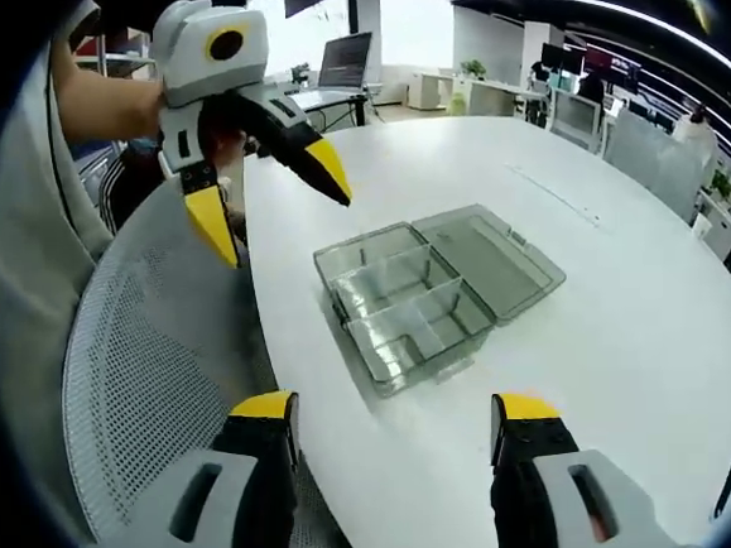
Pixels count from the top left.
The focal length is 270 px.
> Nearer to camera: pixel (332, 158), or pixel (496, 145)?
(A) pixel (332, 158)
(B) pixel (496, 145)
(A) pixel (332, 158)
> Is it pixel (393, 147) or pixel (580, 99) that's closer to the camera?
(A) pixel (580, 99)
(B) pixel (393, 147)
(B) pixel (393, 147)
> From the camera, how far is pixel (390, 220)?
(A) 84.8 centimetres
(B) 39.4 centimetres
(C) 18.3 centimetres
(B) 39.4 centimetres
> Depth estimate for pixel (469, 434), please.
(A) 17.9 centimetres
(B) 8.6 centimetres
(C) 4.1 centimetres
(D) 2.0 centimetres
(A) 17.9 centimetres
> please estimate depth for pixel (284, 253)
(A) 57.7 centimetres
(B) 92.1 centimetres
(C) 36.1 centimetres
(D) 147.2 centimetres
(C) 36.1 centimetres
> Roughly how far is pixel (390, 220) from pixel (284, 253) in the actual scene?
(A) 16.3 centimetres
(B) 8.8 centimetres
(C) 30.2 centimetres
(A) 16.3 centimetres
